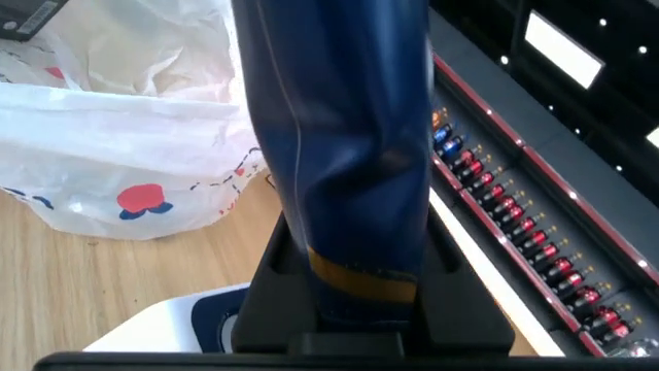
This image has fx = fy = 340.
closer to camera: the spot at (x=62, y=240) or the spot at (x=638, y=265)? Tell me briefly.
Closer: the spot at (x=62, y=240)
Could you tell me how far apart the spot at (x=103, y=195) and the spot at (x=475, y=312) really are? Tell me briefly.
About 0.180 metres.
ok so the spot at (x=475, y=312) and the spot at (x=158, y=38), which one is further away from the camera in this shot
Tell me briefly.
The spot at (x=158, y=38) sits farther back.
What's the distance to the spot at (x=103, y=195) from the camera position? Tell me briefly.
It's about 0.172 metres away.
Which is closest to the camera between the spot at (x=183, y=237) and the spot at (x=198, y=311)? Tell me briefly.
That's the spot at (x=198, y=311).
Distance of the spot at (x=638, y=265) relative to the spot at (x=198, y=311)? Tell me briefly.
It's about 2.666 metres.
